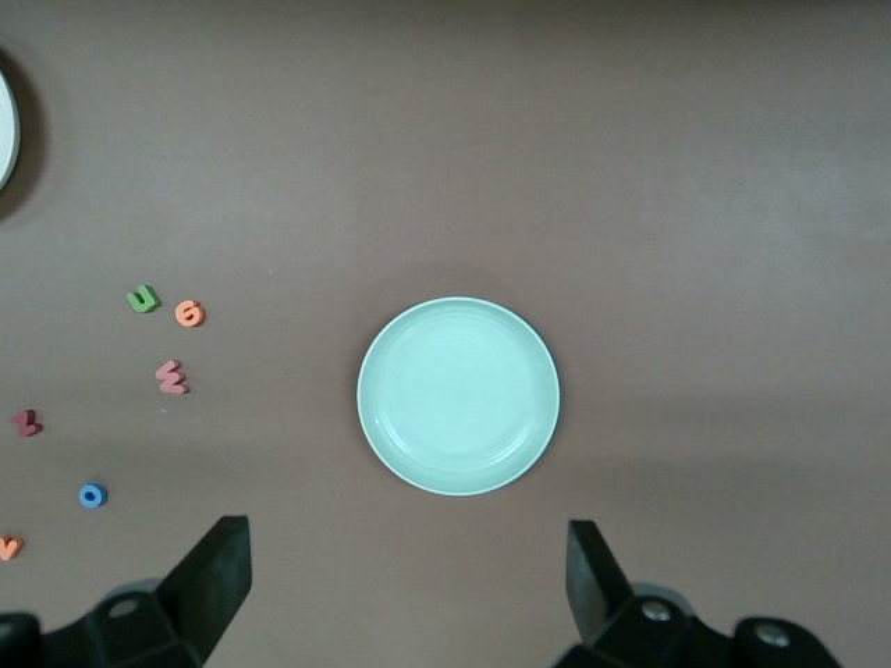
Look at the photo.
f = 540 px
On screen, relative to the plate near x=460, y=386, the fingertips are lower.
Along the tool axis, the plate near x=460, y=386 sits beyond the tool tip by 379 mm.
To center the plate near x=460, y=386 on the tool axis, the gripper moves 26 mm to the right and 35 mm down.
